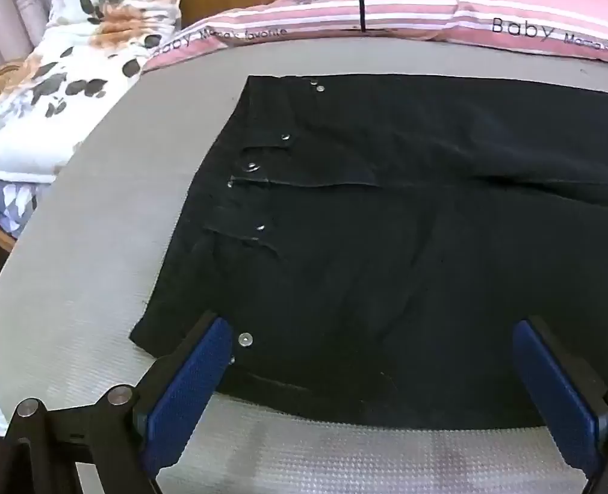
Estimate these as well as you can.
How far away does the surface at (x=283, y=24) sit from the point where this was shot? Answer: Close to 50 cm.
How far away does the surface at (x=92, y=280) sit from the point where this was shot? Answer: Close to 32 cm.
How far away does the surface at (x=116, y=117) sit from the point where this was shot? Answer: Close to 51 cm.
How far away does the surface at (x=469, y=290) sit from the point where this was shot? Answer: Close to 24 cm.
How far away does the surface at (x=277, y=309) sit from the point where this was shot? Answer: Close to 26 cm.
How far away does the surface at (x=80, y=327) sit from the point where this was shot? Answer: Close to 29 cm.
